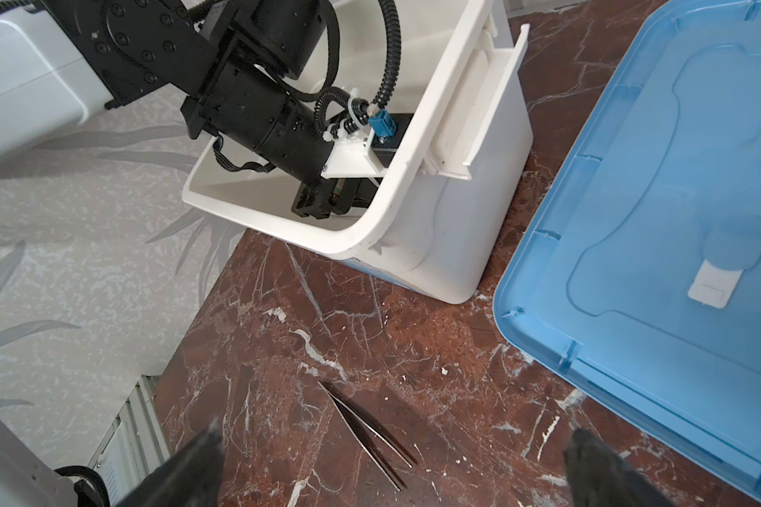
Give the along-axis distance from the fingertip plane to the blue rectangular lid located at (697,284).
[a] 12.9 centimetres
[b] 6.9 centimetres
[a] 12.9 centimetres

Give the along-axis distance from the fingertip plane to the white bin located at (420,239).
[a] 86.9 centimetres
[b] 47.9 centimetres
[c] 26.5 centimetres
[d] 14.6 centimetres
[d] 14.6 centimetres

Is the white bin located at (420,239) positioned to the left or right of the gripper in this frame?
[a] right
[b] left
[a] right

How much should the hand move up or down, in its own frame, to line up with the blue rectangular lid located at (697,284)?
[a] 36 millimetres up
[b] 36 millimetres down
[b] 36 millimetres down

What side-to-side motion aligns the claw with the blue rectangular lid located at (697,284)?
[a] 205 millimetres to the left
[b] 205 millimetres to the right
[b] 205 millimetres to the right

